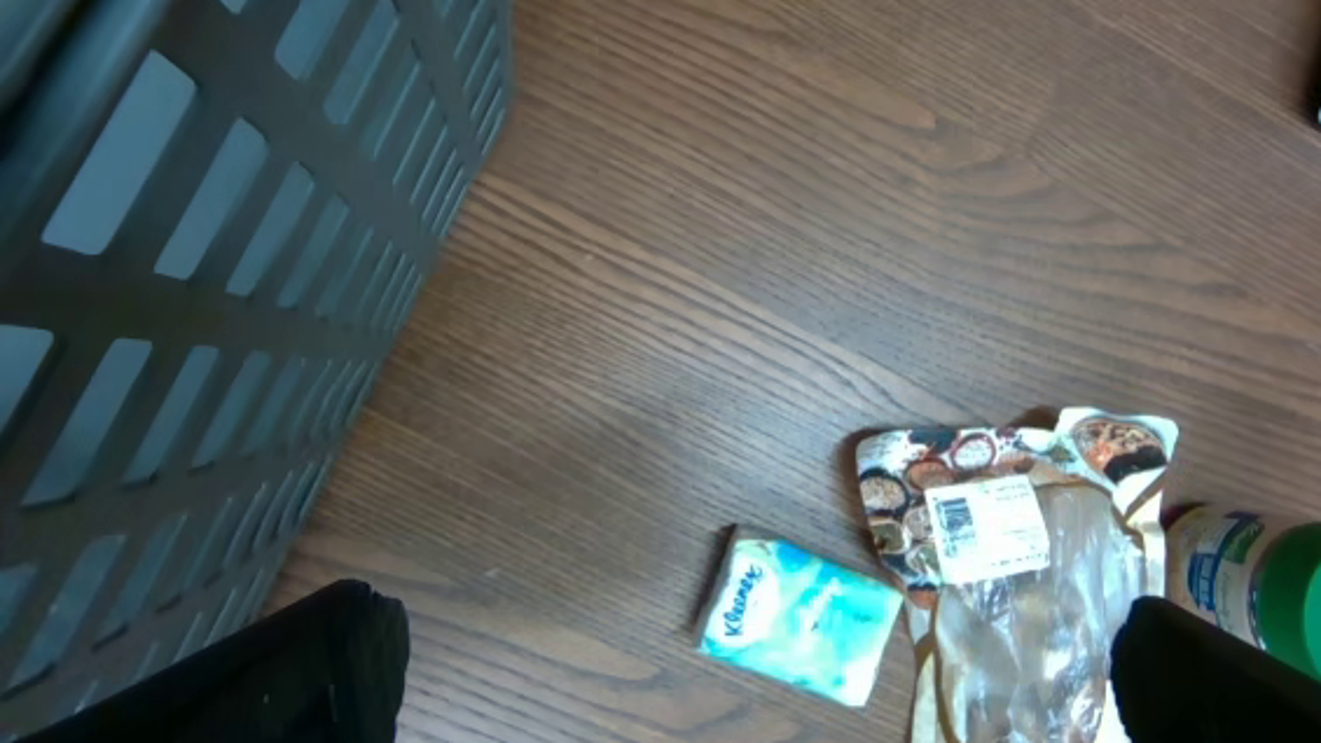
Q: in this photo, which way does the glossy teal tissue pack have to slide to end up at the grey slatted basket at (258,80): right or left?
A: Left.
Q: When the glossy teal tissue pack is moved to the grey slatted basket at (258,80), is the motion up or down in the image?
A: Up.
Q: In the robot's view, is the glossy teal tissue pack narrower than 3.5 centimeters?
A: No.
